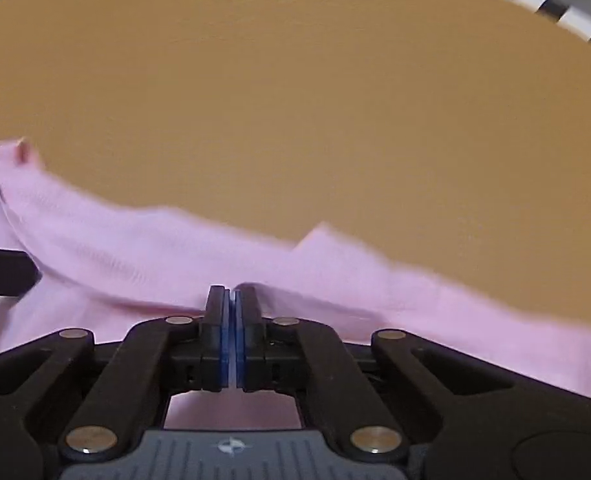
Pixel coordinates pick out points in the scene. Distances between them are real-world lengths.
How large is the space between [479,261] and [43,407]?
16.3 centimetres

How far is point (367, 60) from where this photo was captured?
252 mm

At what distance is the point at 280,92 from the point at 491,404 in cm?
20.3

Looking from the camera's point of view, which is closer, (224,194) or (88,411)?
(88,411)

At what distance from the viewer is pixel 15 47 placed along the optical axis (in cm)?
28.8

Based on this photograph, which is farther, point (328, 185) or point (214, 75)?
point (214, 75)

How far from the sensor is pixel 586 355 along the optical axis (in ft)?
0.49

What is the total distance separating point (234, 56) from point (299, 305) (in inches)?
6.35

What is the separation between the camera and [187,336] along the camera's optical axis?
4.08 inches

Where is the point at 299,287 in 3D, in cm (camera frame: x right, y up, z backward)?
(0.1, -1.6, -16.6)

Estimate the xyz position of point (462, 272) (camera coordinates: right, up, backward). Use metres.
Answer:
(0.064, -0.013, -0.182)

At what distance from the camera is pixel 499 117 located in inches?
8.84

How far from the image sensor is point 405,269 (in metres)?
0.18

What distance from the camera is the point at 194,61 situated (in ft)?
0.85

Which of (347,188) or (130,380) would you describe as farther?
(347,188)

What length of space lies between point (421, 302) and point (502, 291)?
0.04m

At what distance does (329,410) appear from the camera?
2.70 inches

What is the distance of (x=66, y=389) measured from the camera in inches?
2.92

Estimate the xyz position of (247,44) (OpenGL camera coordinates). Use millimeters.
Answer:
(-26, 111, -265)

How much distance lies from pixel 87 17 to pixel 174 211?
0.20m

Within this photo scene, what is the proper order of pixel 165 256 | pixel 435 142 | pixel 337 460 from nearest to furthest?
pixel 337 460 < pixel 165 256 < pixel 435 142

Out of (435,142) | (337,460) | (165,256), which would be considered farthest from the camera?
(435,142)
